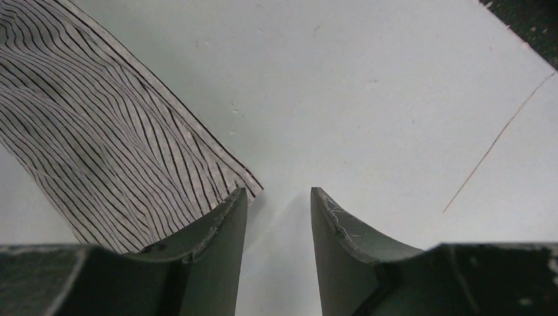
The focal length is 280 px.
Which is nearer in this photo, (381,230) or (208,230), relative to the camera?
(208,230)

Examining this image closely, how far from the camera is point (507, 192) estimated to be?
0.445ft

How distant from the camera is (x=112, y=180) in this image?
0.748 feet

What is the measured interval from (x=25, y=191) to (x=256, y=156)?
0.258 metres

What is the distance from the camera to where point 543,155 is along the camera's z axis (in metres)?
0.126

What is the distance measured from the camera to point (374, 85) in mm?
141

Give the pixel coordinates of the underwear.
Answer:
(99, 131)

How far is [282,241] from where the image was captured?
0.191 metres

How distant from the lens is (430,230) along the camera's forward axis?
0.154 metres

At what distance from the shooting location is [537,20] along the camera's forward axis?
0.114m

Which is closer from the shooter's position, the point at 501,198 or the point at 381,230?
the point at 501,198

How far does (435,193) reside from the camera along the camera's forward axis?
14.7 centimetres

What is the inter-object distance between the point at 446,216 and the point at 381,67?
8.5 cm

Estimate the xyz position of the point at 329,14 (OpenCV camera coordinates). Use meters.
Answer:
(0.024, -0.070, 0.137)

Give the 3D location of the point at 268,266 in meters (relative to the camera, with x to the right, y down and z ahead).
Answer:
(-0.009, 0.077, 0.202)

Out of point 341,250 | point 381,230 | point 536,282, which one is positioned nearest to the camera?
point 536,282

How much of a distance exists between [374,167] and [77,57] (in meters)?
0.204

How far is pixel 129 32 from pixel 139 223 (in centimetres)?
14.6
